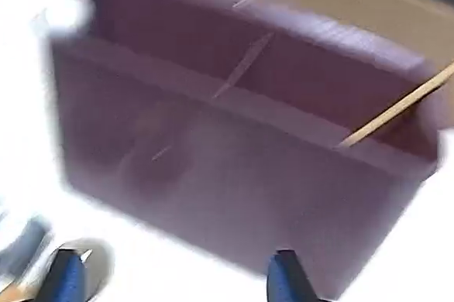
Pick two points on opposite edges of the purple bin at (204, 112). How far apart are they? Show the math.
Physical size ≈ 12.9 cm
Edges: (192, 243), (279, 6)
Size in pixels = √((279 − 192)² + (243 − 6)²) = 252 px
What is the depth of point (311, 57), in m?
0.232
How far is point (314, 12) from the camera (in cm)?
37.6
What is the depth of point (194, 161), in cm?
20.7
